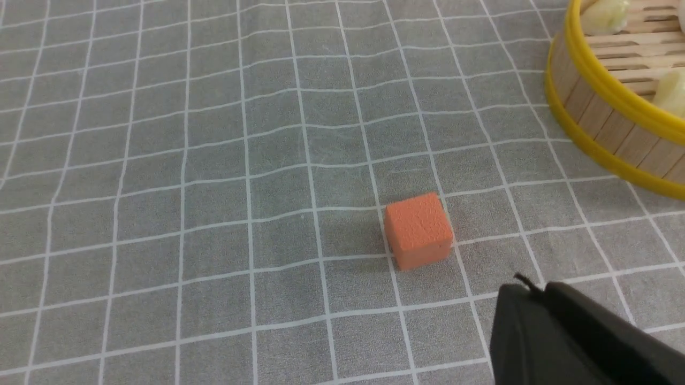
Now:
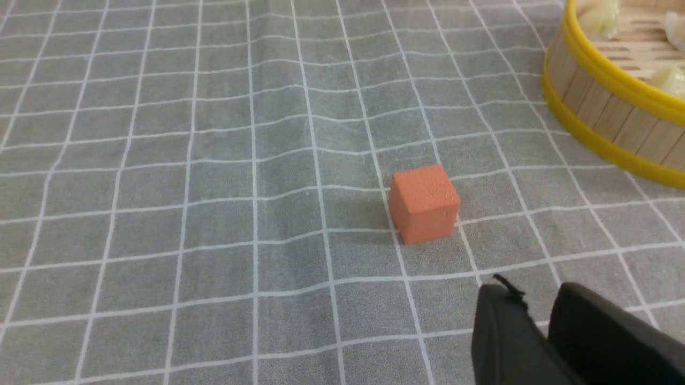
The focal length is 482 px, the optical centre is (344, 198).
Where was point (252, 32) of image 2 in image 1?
[242, 26]
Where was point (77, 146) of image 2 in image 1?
[76, 172]
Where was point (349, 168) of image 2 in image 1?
[345, 187]
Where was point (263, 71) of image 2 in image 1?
[255, 73]
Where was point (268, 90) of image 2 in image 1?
[261, 96]
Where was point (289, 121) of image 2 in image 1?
[282, 132]
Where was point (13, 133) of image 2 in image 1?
[15, 161]
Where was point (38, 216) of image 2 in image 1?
[45, 253]
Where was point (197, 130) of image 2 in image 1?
[190, 146]
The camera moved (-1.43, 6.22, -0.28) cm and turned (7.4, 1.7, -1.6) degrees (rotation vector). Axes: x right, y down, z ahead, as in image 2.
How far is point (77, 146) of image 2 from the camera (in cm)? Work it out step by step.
Same point in image 1: (76, 172)
Lens distortion: small
Without the rotation = (76, 172) rotated by (-7.4, -1.7, 1.6) degrees = (57, 227)
Parallax in y = 227 - 146 = 81 px
Pixels from centre = 227 - 198 = 29 px
Depth = (focal length * move down - pixels from centre * move ahead) / parallax = (482 * 6.22 - 29 * (-0.28)) / 81 = (2998.04 - (-8.12)) / 81 = 3006.16 / 81 = 37.1 cm
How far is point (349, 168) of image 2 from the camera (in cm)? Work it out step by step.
Same point in image 1: (345, 187)
Lens distortion: small
Without the rotation = (345, 187) rotated by (-7.4, -1.7, 1.6) degrees = (330, 249)
Parallax in y = 249 - 168 = 81 px
Pixels from centre = 249 - 198 = 51 px
Depth = (focal length * move down - pixels from centre * move ahead) / parallax = (482 * 6.22 - 51 * (-0.28)) / 81 = (2998.04 - (-14.28)) / 81 = 3012.32 / 81 = 37.2 cm
